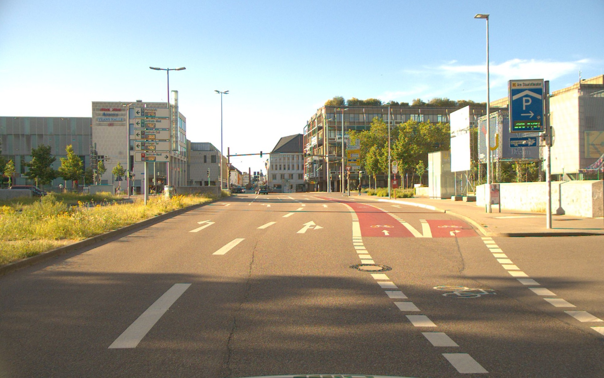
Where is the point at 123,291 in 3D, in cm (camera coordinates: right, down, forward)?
(-254, 139, 702)

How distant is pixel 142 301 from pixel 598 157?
72554 mm

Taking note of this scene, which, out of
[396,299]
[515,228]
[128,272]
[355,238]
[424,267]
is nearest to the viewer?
[396,299]

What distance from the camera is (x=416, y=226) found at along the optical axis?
17.0 metres

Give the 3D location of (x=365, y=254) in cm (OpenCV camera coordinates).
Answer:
(126, 140, 1092)

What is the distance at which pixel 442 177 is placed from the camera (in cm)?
4609

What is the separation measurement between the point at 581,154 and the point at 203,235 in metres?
68.5

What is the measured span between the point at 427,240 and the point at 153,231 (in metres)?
7.97

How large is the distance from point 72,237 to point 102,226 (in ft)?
5.18

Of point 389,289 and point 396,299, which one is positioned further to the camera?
point 389,289

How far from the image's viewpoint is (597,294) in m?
7.08

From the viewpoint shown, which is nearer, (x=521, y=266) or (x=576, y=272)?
(x=576, y=272)

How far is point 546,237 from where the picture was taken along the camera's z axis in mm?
13439

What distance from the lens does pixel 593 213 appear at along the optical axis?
68.9 feet

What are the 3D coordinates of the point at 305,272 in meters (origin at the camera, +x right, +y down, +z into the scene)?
(-0.03, 1.43, 8.85)

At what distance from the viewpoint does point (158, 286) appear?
7.37 metres

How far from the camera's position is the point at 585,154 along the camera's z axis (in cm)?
6930

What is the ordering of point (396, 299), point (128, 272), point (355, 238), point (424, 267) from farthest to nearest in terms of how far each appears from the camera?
point (355, 238) → point (424, 267) → point (128, 272) → point (396, 299)

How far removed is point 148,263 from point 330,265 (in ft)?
11.2

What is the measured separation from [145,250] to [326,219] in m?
10.2

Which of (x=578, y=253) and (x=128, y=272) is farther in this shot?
(x=578, y=253)

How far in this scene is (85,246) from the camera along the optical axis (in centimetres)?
1167

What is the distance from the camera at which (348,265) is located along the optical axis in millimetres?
9632
